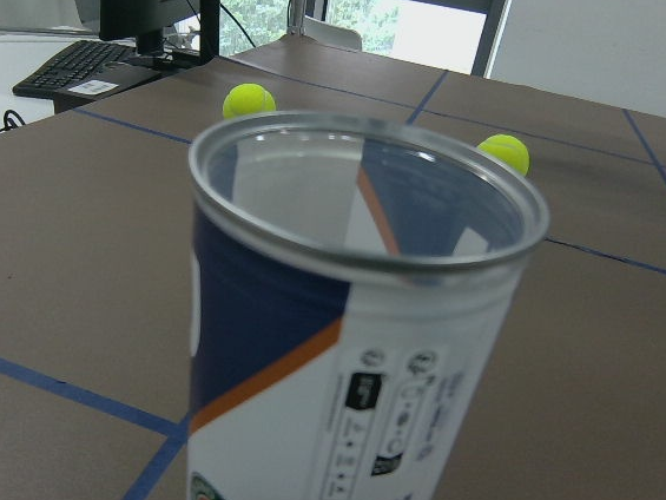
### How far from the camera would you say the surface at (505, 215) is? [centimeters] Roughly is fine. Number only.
13

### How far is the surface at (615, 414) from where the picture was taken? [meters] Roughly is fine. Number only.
0.38

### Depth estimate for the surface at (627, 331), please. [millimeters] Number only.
472

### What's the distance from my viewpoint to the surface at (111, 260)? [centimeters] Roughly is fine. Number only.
44

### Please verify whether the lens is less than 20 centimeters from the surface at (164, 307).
No.

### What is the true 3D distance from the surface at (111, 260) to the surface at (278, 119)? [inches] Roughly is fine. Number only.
14

